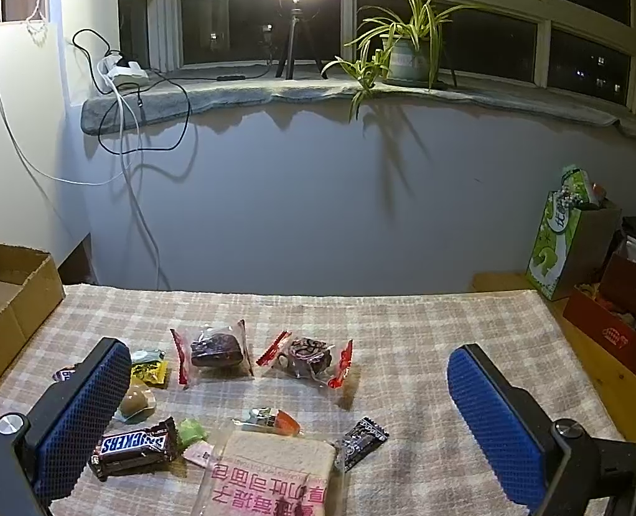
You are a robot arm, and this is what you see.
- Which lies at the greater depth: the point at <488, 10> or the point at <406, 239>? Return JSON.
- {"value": "point at <488, 10>"}
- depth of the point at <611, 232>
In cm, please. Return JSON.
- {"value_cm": 77.5}
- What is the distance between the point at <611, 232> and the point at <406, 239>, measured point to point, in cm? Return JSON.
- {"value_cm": 56.7}
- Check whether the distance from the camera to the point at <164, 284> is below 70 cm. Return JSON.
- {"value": false}
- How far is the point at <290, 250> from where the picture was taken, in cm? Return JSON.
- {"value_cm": 87.2}
